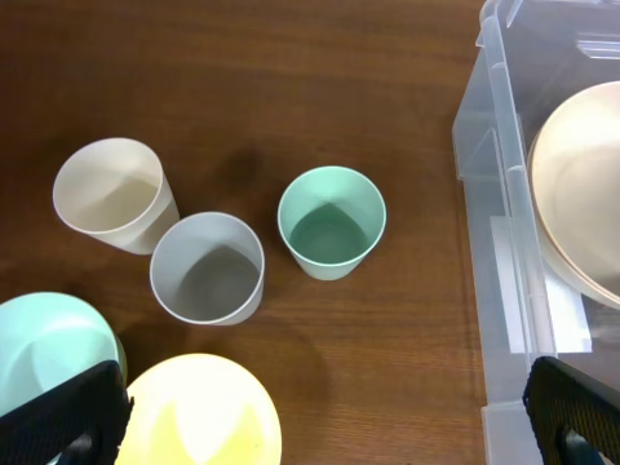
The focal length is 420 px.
Question: For the slowest grab of the yellow bowl seen at (203, 419), should the gripper parked at the left or right edge of the picture be used?
A. left
B. right
Answer: B.

Question: Which border of the frame, left or right, lies nearest the yellow bowl seen at (203, 419)?
A. right
B. left
Answer: B.

